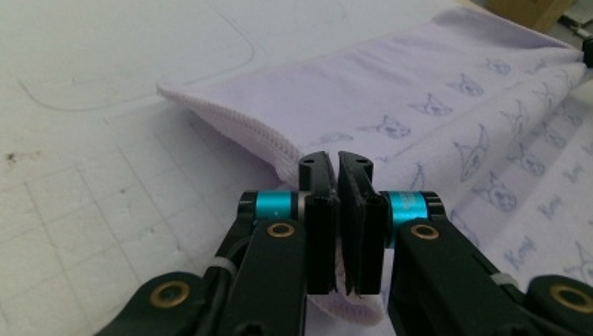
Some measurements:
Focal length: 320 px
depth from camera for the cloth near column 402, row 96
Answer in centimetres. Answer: 23.3 centimetres
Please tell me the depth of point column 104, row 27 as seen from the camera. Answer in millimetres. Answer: 222 millimetres
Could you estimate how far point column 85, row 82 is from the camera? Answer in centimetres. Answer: 18.7 centimetres
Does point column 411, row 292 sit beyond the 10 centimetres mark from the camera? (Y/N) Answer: N
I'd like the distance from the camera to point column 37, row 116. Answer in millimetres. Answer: 165 millimetres
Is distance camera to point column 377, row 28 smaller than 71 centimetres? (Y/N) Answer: Y
